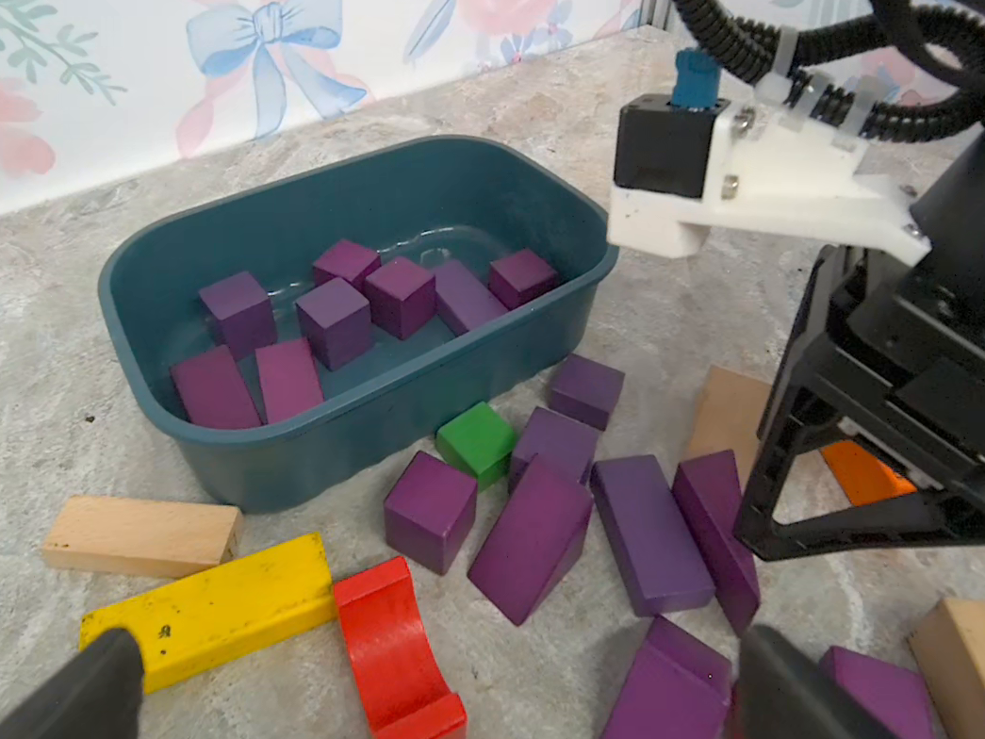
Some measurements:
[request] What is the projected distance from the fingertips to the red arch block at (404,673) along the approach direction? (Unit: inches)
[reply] Approximately 3.0 in.
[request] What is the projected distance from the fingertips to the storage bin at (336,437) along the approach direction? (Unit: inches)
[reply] Approximately 5.5 in.
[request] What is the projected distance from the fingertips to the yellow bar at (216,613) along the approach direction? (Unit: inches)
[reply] Approximately 3.8 in.
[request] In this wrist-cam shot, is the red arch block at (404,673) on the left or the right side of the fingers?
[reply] Looks like left.
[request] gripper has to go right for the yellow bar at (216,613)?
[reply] No.
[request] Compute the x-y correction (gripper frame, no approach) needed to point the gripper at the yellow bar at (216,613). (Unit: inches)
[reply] You'd move 3.3 in left and 4.6 in down.
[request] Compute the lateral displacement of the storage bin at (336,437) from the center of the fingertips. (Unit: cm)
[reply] About 4.3 cm left, I think.
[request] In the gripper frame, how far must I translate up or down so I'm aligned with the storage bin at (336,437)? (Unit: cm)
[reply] Move 7.8 cm down.
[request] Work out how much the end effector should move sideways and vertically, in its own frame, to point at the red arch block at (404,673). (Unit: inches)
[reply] Shift 0.5 in left and 4.7 in down.
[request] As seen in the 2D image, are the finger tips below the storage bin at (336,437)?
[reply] Yes.
